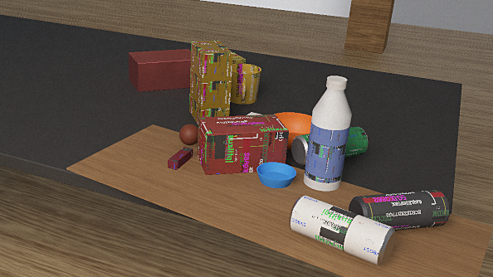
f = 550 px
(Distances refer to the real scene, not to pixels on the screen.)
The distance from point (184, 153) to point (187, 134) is 6.0 centimetres.
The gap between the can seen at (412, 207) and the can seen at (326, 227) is 0.6 centimetres.
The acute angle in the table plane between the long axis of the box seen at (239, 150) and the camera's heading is 72 degrees.
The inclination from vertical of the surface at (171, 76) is 0 degrees.
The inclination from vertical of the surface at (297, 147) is 0 degrees.
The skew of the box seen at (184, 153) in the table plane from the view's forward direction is 20 degrees.
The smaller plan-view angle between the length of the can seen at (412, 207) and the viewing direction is 71 degrees.
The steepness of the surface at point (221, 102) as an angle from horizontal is 90 degrees.
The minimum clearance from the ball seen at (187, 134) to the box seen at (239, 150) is 3.2 centimetres.
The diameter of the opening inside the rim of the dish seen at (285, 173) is 6.2 centimetres.
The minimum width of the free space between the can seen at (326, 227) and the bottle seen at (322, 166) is 10.1 centimetres.
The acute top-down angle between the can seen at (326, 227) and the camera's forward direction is 59 degrees.
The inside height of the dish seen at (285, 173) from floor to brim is 1.5 centimetres.
